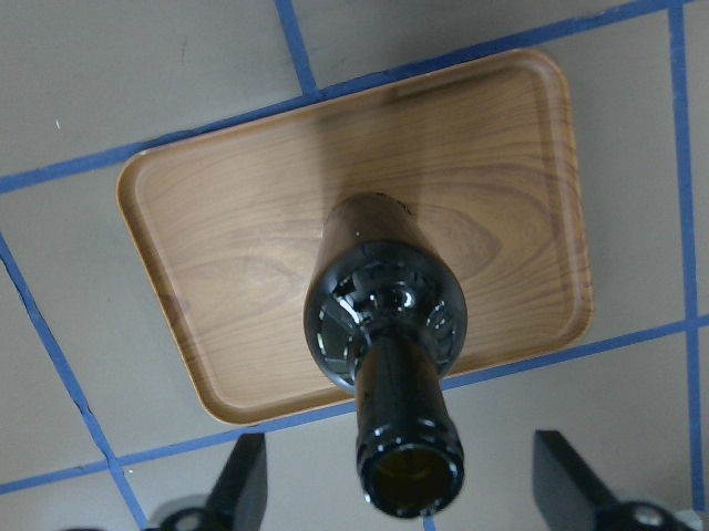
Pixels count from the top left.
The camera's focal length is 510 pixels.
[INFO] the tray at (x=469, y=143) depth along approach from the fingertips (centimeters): 20.8
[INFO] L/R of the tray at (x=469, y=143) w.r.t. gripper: right
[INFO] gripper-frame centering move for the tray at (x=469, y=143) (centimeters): 6.3 to the right, 12.0 up
